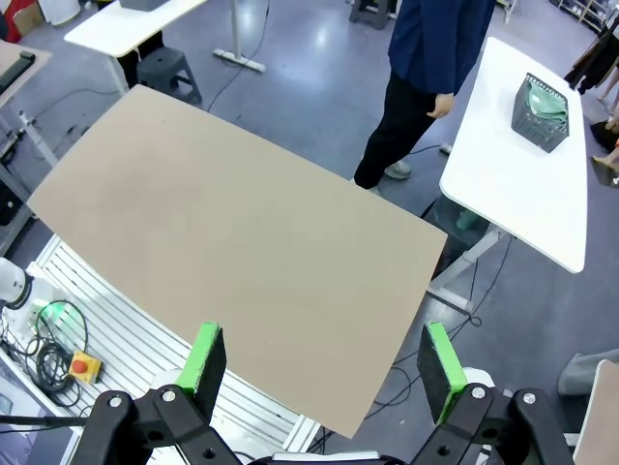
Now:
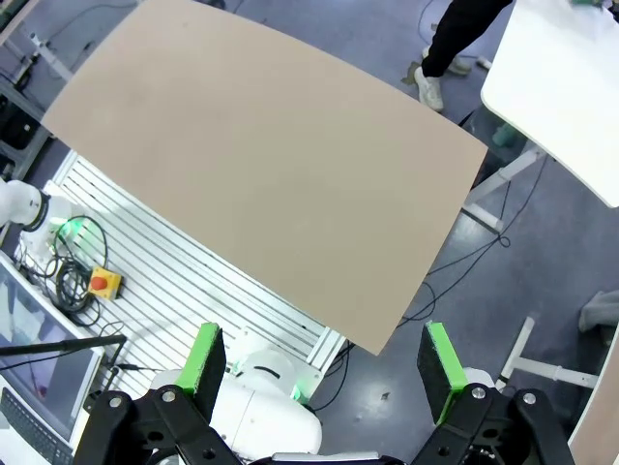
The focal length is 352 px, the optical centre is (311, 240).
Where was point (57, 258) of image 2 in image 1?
[38, 338]
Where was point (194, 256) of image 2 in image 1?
[171, 347]
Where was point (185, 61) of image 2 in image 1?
[164, 159]
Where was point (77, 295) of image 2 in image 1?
[58, 376]
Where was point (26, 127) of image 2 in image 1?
[9, 204]
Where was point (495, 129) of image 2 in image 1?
[458, 214]
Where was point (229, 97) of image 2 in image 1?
[205, 196]
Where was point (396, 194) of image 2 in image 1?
[361, 286]
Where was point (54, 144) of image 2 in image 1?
[36, 224]
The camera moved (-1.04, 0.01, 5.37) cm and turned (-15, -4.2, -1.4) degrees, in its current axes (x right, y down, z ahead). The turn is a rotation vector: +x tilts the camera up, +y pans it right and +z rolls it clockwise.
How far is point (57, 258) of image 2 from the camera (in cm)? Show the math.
In image 1: (38, 338)
Lens distortion: too large to triangulate
Depth ~ 83.3 cm
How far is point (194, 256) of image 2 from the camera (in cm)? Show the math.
In image 1: (171, 347)
Lens distortion: too large to triangulate
Depth ~ 90.2 cm
